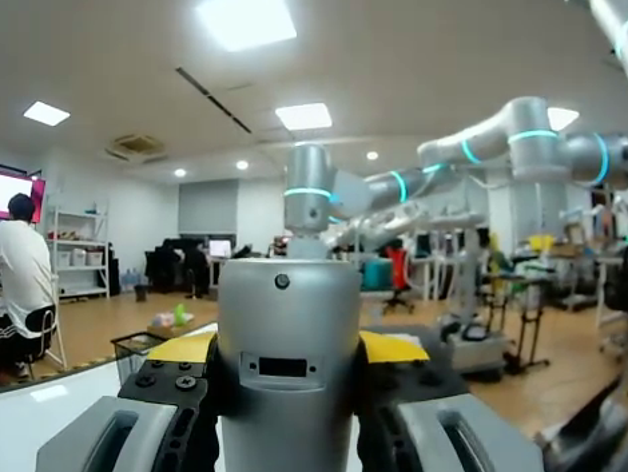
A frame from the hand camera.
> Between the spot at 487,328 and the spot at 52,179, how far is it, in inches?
236.4 in.
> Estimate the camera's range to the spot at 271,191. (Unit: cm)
539.0 cm.
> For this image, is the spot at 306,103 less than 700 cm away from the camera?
Yes.
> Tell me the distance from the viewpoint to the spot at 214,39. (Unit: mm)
1763 mm.
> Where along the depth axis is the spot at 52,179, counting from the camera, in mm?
3080 mm.
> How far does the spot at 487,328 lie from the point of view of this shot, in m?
1.921 m.
